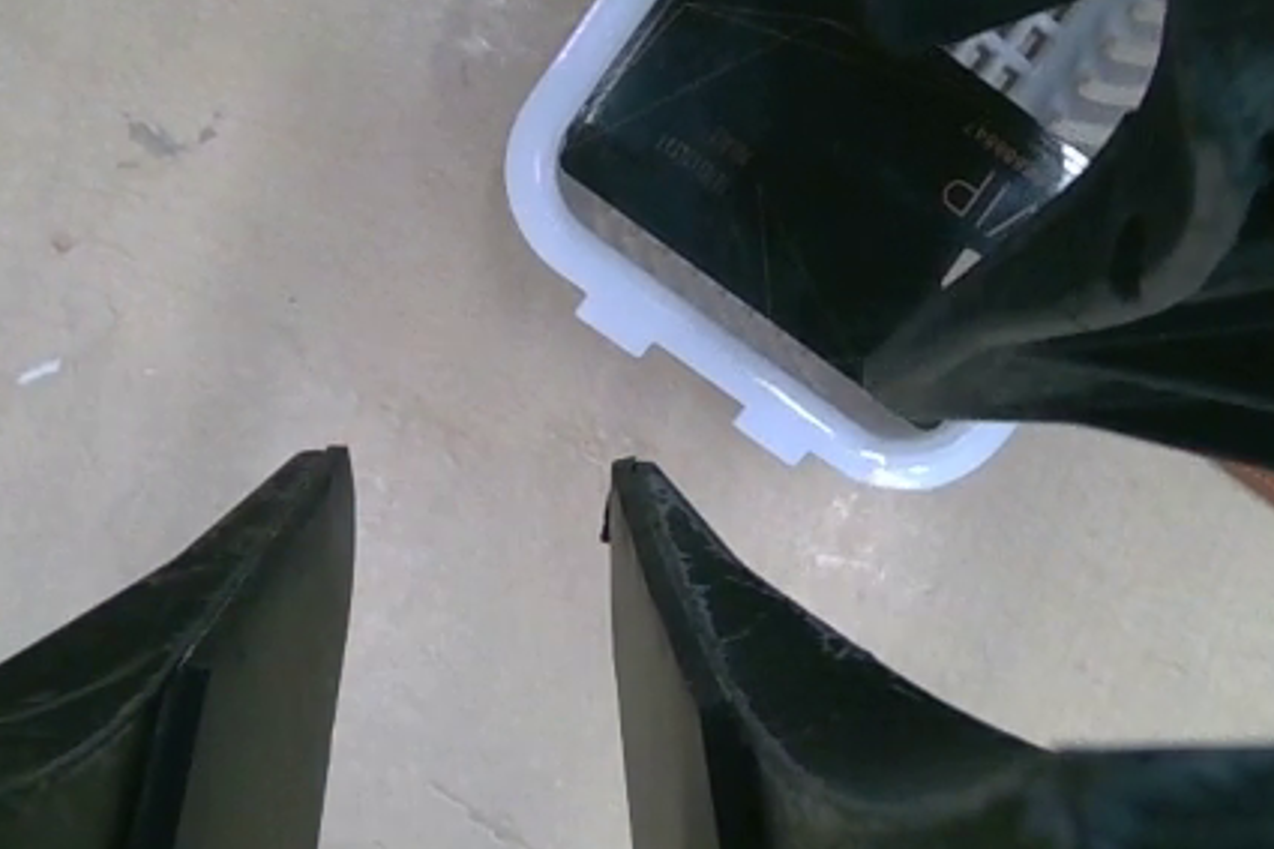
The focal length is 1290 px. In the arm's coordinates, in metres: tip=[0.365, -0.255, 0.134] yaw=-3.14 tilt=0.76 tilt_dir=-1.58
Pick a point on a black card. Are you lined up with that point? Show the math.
Black card: at (828, 163)
Going straight down, the gripper lands at: (491, 341)
Gap right in the picture ≈ 0.060 m
Gap up in the picture ≈ 0.037 m
Picture right, in the arm's axes = (cos(yaw), sin(yaw)) = (cos(-3.14), sin(-3.14)) = (-1.000, -0.002)
Picture up, in the arm's axes = (-sin(yaw), cos(yaw)) = (0.002, -1.000)
Move = gap right × picture right + gap up × picture up = 0.060 × (-1.000, -0.002) + 0.037 × (0.002, -1.000) = (-0.060, -0.037) m
Target = tip + move = (0.365, -0.255) + (-0.060, -0.037) = (0.305, -0.292) m
Distance to move = √((-0.060)² + (-0.037)²) = 0.070 m
Lined up (within 0.02 m)? 0.070 ≥ 0.02, so no
